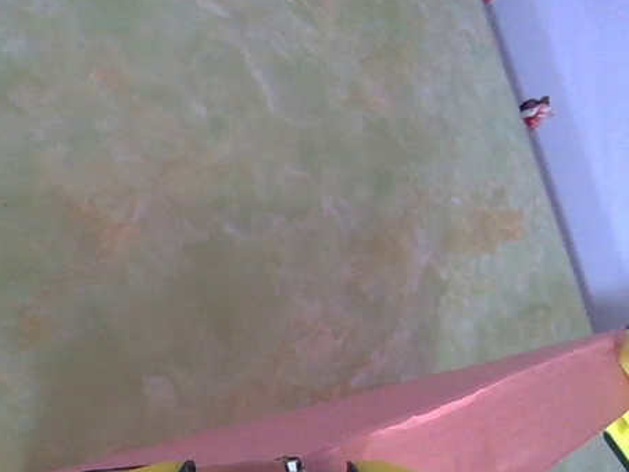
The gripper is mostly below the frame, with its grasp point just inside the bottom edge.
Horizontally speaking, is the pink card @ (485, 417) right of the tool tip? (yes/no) yes
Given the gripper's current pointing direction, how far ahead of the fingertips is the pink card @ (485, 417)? 3 cm
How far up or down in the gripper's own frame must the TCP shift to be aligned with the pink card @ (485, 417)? 2 cm down
